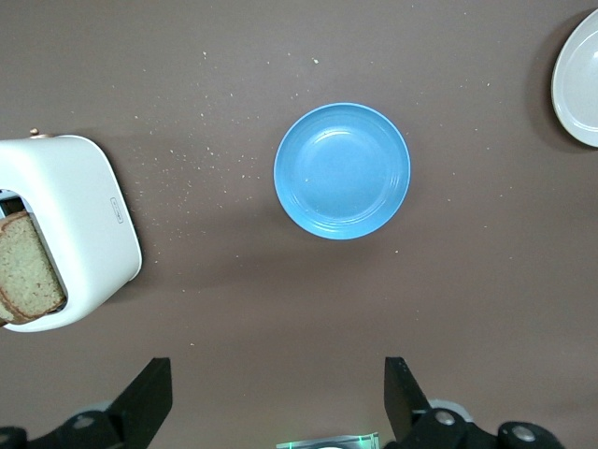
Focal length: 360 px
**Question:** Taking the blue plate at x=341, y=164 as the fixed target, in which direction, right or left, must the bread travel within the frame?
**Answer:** Right.

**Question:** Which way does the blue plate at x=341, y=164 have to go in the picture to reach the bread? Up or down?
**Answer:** Down.

